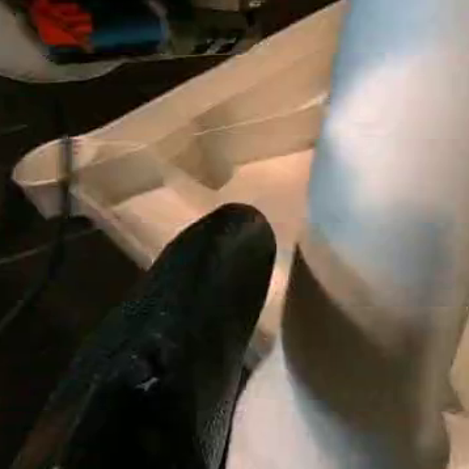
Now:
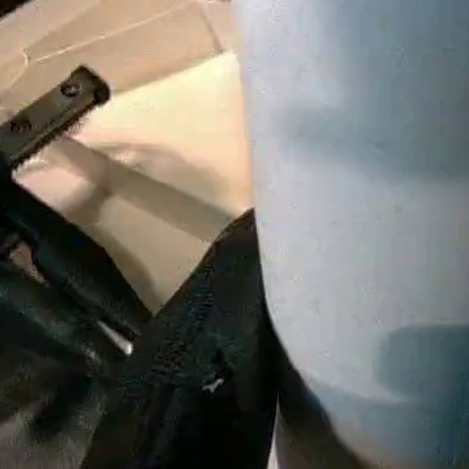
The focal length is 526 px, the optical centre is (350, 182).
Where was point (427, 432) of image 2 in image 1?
out of view
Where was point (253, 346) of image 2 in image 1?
on the gripper
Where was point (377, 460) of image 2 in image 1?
out of view
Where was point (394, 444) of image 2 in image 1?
out of view
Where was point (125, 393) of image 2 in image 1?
on the gripper
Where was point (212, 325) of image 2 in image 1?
on the gripper
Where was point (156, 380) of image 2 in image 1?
on the gripper
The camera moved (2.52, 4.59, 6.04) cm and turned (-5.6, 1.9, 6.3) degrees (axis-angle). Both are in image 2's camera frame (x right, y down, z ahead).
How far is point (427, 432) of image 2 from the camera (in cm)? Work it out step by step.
Match in image 1: out of view, so can't triangulate
Estimated depth ~ 6.8 cm
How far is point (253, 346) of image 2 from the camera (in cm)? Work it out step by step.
Match in image 1: it moves with the camera, so can't triangulate
Estimated depth ~ 6.7 cm
